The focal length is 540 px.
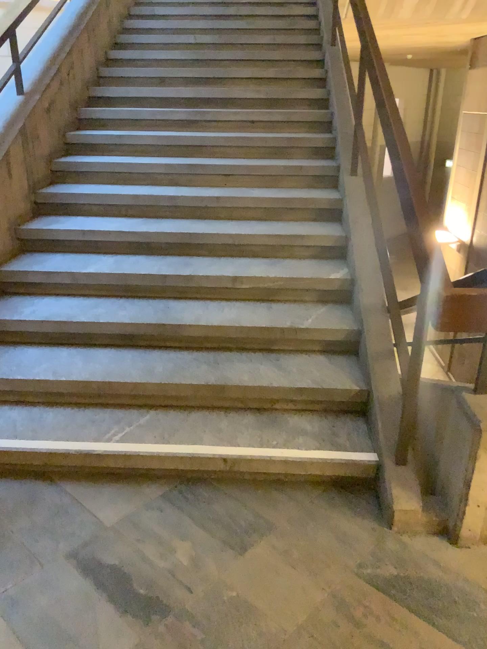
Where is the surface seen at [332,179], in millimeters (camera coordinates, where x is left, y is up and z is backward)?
(-602, 921, -3607)

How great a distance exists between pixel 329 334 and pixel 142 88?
9.63 feet

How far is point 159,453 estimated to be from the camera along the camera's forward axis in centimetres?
219

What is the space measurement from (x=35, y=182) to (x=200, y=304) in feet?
4.73

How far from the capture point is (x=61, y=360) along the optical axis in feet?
8.55

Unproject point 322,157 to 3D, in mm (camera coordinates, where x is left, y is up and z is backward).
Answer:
(-566, 1138, -3824)

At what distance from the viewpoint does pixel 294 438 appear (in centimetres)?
228

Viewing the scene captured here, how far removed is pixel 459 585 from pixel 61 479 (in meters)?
1.55

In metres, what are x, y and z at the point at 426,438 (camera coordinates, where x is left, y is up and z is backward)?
(-0.71, -0.47, -2.09)

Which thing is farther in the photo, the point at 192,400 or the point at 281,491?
the point at 192,400

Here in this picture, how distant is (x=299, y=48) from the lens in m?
4.63

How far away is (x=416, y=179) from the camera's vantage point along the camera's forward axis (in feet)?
6.68

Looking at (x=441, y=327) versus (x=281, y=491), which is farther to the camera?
(x=281, y=491)

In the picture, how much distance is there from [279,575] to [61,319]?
5.53 ft

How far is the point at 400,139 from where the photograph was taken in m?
2.20

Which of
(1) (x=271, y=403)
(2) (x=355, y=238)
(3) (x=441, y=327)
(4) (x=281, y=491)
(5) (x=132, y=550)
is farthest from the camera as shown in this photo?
(2) (x=355, y=238)

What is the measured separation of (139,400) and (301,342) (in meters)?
0.83

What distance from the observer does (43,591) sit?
172 centimetres

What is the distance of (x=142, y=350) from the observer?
2.67 m

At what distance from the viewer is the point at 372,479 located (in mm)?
2201

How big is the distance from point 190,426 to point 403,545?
3.19 ft

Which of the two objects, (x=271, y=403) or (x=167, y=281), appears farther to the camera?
(x=167, y=281)

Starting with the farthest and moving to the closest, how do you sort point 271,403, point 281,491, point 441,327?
point 271,403
point 281,491
point 441,327
